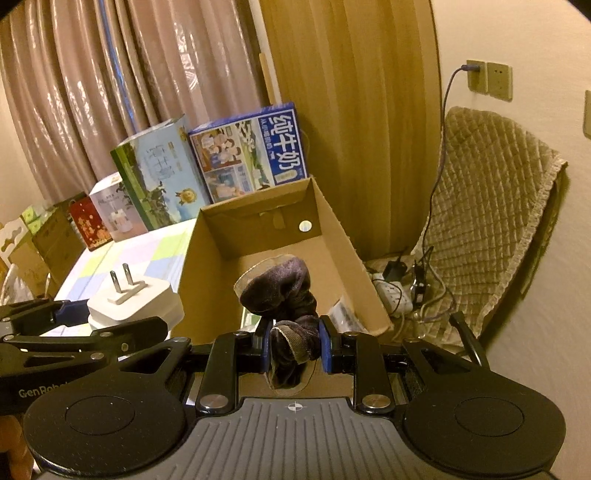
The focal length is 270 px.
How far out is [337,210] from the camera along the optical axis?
91.6 cm

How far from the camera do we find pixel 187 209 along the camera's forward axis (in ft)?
2.368

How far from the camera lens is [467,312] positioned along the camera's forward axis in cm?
68.1

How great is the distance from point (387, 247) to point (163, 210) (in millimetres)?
811

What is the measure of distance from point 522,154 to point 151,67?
5.562 feet

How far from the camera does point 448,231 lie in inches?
29.86

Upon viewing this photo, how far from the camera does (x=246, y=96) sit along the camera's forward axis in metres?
1.358

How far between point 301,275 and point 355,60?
0.751 m

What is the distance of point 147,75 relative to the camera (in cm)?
116.2

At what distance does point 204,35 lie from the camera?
1107 millimetres

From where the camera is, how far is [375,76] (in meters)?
0.650

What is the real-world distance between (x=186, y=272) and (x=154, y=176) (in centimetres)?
43.1

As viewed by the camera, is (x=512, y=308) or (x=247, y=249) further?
(x=512, y=308)

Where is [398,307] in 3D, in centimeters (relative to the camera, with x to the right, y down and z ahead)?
(28.9, 14.6, 73.2)

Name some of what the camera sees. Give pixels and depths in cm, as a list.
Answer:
- dark sock [284,295]: 13.5 cm

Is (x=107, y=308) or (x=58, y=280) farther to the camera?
(x=58, y=280)

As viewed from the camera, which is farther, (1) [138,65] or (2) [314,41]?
(1) [138,65]

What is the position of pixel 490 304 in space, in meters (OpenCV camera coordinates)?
(0.494, 0.123, 0.564)
